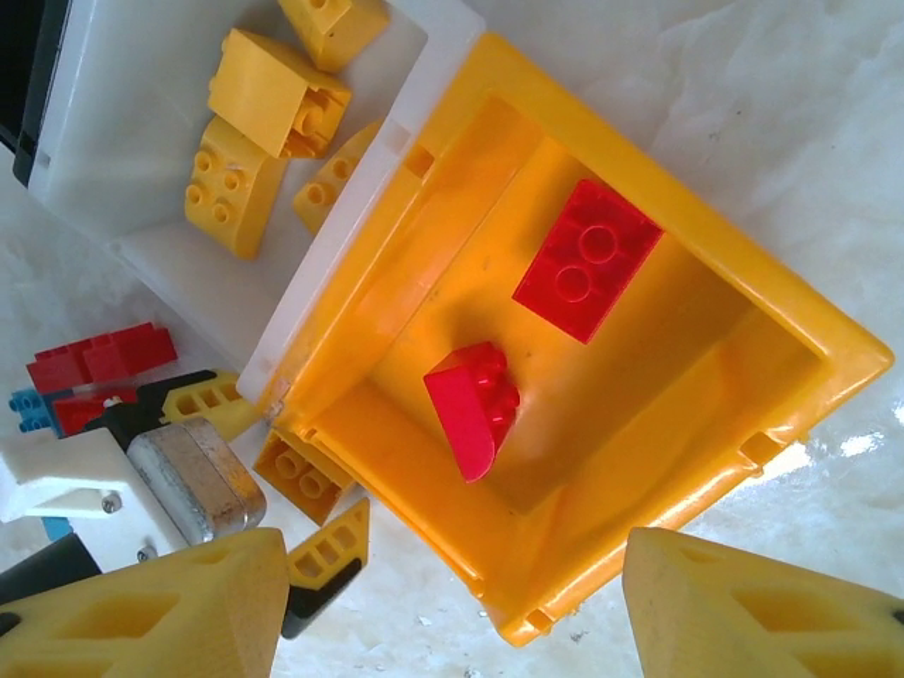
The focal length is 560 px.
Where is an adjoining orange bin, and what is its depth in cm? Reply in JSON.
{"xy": [716, 359], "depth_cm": 19.4}
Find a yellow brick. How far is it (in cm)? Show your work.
Pixel: (269, 92)
Opposite edges: (247, 134), (303, 56)
Size in the image = sqrt((303 - 247)^2 + (134 - 56)^2) = 96 px
True size: about 3.7 cm
Distance from the camera = focal length * true size / size in the image = 560 * 3.7 / 96 = 21.6 cm
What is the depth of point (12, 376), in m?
0.389
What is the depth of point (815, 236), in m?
0.184
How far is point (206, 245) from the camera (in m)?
0.273
